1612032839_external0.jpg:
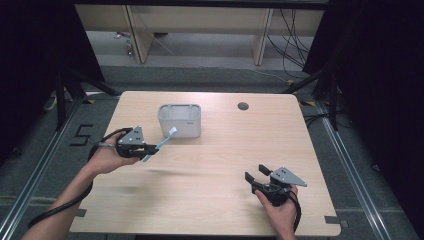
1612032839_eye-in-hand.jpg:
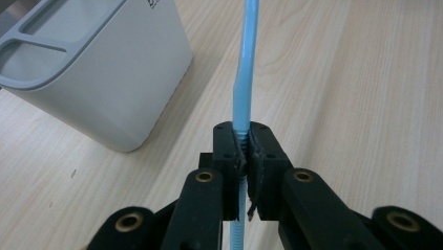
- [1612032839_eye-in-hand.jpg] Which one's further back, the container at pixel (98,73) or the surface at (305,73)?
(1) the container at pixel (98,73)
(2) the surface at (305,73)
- 2
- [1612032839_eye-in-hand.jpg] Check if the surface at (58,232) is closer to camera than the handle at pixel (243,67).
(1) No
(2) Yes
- 1
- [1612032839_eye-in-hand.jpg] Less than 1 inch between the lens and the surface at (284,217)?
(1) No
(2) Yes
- 1
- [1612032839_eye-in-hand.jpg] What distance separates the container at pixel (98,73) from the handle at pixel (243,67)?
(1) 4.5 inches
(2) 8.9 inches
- 1
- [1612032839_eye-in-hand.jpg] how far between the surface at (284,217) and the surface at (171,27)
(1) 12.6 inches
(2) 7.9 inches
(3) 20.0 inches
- 2
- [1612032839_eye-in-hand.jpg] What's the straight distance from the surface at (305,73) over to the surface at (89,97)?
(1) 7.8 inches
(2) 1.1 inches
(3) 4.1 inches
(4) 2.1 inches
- 1
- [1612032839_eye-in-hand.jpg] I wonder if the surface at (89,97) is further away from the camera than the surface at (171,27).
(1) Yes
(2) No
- 2
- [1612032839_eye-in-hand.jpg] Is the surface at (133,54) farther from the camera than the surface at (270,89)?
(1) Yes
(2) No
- 2
